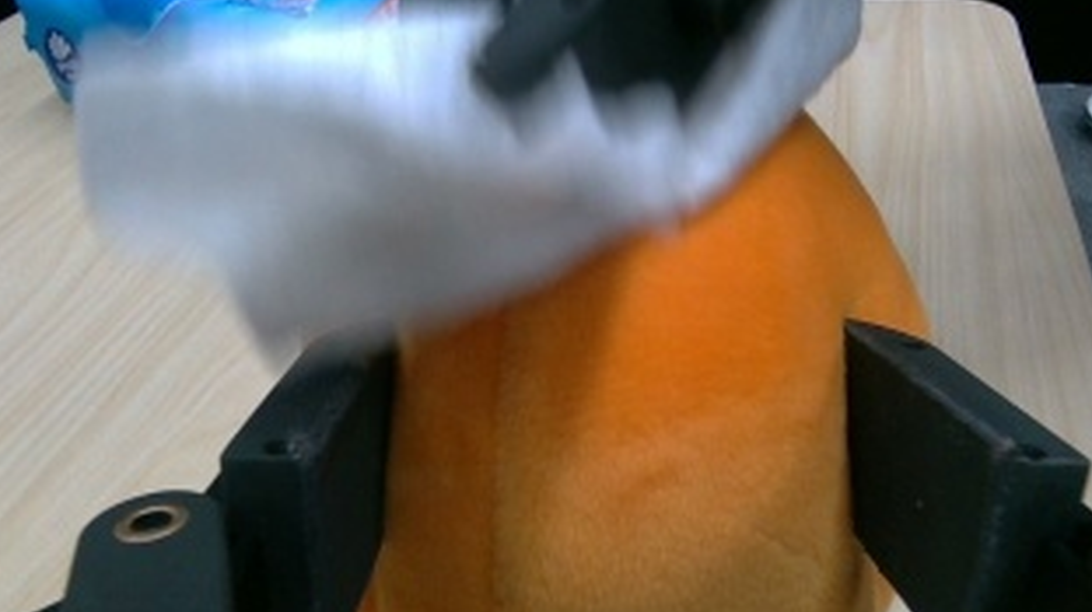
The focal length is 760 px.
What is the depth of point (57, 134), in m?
0.364
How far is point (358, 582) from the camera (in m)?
0.078
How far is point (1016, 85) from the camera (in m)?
0.311
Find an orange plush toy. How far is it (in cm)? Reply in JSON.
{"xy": [631, 592], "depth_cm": 7.3}
